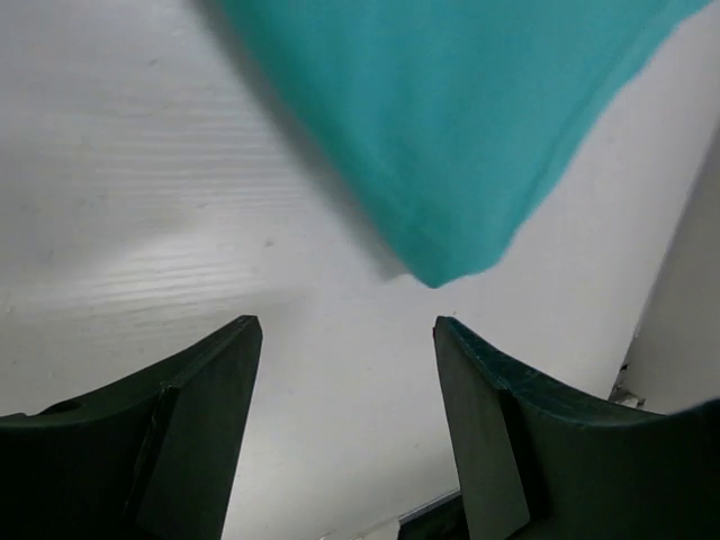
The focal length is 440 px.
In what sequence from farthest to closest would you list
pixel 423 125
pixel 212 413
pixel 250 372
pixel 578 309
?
pixel 578 309 → pixel 423 125 → pixel 250 372 → pixel 212 413

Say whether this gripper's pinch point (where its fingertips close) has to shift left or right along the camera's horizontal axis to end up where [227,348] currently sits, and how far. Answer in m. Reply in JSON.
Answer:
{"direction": "left", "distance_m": 0.030}

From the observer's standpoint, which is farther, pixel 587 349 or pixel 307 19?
pixel 587 349

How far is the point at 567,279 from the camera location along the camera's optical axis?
0.367 meters

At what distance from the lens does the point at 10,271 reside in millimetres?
153

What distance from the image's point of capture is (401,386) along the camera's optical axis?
29.6cm

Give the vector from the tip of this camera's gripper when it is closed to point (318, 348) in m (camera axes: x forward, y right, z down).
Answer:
(0.095, -0.019, 0.024)

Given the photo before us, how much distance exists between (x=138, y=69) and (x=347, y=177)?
8.4 centimetres

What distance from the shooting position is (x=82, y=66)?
143 mm

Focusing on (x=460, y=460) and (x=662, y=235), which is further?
(x=662, y=235)

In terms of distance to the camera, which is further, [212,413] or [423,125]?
[423,125]

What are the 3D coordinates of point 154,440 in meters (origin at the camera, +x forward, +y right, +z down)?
(0.077, -0.037, 0.029)

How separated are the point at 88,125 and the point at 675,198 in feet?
1.603

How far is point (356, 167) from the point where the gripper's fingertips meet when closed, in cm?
6.8

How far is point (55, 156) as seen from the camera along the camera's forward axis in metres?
0.148

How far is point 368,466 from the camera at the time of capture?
0.309 m

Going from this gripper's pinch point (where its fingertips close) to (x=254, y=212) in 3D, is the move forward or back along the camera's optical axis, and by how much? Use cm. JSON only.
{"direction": "forward", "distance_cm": 4.5}

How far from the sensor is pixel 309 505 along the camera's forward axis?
289 millimetres

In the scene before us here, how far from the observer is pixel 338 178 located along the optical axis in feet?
0.696

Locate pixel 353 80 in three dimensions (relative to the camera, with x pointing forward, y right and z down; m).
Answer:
(0.161, -0.003, -0.072)

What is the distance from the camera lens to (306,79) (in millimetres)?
153

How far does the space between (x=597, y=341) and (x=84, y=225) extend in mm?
456

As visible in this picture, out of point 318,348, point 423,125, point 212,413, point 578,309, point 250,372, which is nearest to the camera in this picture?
point 212,413

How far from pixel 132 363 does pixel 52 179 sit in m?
0.082

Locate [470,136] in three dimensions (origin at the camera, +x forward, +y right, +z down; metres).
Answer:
(0.200, 0.049, -0.064)

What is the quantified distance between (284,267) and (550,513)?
167 millimetres

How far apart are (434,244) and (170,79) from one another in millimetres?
131
